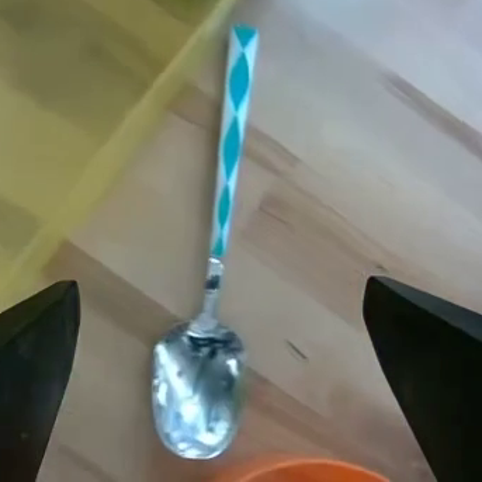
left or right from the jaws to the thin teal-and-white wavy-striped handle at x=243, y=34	Right.
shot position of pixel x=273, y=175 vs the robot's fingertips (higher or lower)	Higher.
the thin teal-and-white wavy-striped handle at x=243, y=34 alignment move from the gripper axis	Right: 2 cm, up: 7 cm.
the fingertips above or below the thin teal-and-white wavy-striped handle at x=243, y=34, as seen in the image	Below.
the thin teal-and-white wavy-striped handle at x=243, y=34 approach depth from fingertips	17 cm.
